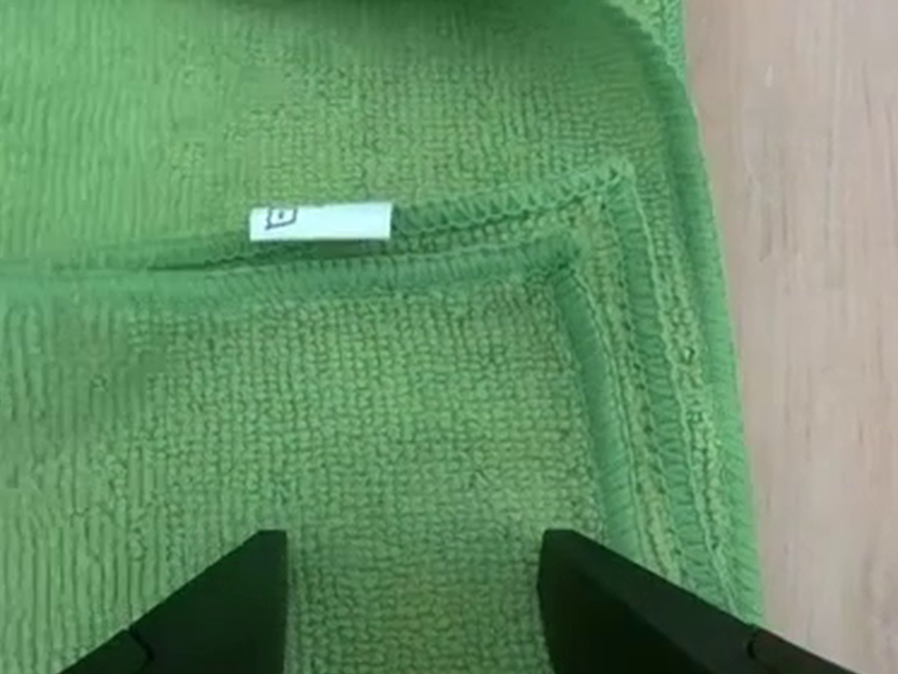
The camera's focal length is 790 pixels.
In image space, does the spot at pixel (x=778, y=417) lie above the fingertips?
Yes
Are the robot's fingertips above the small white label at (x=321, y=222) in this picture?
No
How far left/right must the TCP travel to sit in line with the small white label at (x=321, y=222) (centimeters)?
Left 1.6 centimeters
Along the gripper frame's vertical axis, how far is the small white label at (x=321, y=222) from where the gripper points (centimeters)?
Up 4.3 centimeters
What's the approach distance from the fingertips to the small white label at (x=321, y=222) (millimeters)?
26 millimeters
